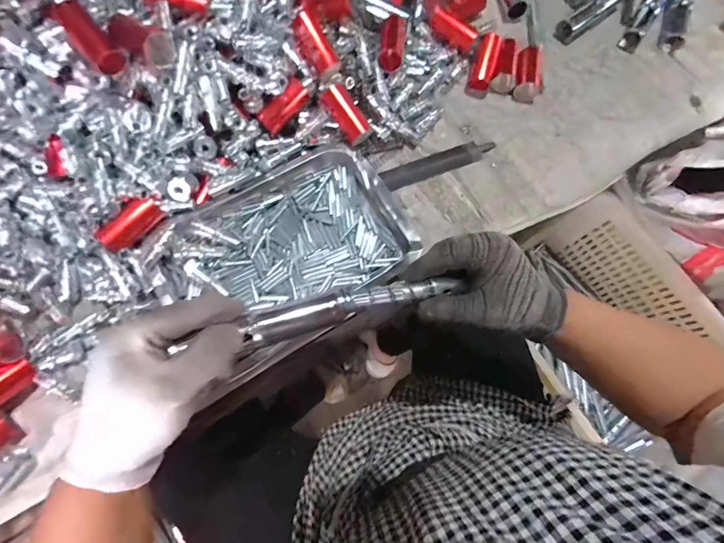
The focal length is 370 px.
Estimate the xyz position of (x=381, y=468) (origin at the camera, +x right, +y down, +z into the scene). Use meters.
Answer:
(0.021, 0.214, 0.408)

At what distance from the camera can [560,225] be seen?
953mm

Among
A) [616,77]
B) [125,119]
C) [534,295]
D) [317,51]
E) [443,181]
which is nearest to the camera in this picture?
[534,295]

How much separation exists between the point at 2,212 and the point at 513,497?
20.94 inches

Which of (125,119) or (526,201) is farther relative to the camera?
(526,201)

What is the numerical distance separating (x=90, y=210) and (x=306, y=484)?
1.307 ft

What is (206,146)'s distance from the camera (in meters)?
0.39

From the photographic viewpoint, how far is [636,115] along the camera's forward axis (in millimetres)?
479

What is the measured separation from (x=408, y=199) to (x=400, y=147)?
7.6 centimetres

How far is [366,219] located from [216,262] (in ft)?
0.55

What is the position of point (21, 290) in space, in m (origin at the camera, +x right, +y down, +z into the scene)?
(-0.346, 0.019, 0.388)

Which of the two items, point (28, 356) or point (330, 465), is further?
point (330, 465)

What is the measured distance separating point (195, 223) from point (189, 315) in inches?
6.42

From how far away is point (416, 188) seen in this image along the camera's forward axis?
1.451 feet

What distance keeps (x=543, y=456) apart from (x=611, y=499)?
51 millimetres

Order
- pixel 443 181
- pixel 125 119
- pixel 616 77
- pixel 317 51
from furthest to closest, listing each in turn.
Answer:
pixel 616 77, pixel 443 181, pixel 317 51, pixel 125 119

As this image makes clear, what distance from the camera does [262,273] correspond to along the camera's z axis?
1.322 ft

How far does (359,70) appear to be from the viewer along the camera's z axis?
1.515ft

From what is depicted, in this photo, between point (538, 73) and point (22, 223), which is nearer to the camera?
point (22, 223)

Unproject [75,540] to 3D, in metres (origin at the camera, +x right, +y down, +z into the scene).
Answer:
(-0.175, 0.164, 0.233)

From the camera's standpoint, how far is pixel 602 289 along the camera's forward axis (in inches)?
36.61

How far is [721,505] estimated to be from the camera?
186 millimetres

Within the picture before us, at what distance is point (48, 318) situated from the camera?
0.39 metres
